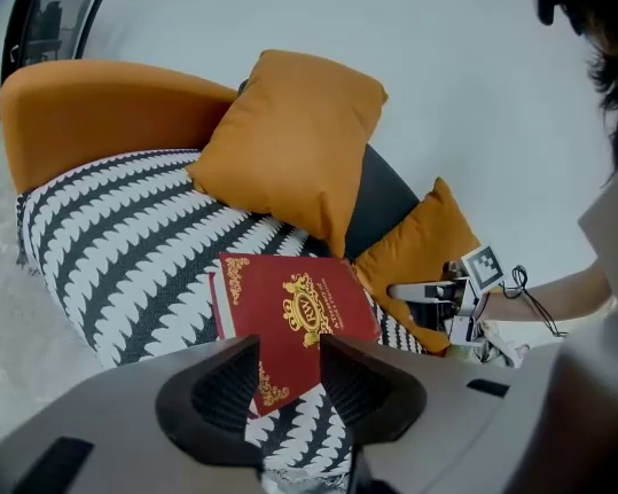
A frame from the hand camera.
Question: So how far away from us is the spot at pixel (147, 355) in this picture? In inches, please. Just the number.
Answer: 4.6

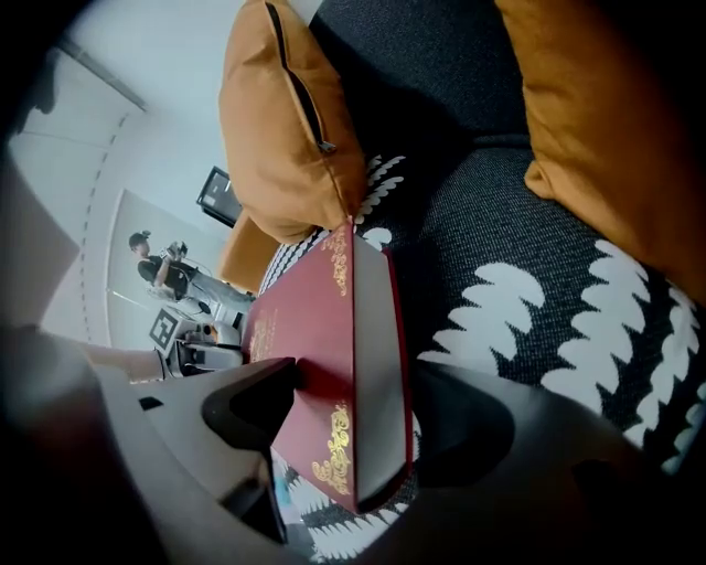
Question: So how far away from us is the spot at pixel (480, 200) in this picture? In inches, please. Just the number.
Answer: 4.7

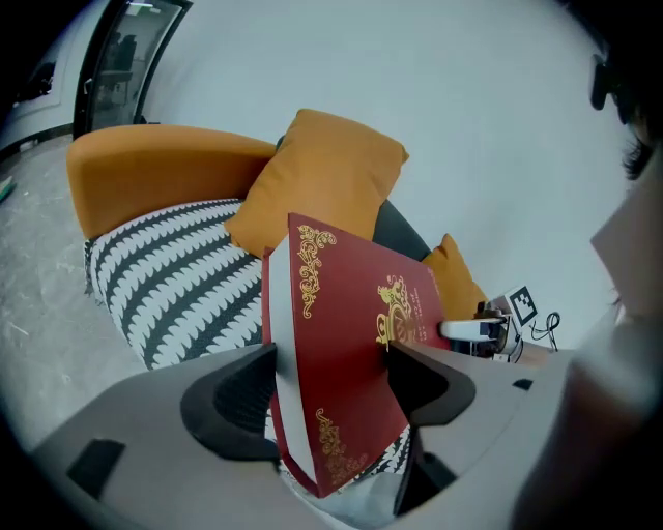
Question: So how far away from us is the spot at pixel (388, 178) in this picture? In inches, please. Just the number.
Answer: 15.3

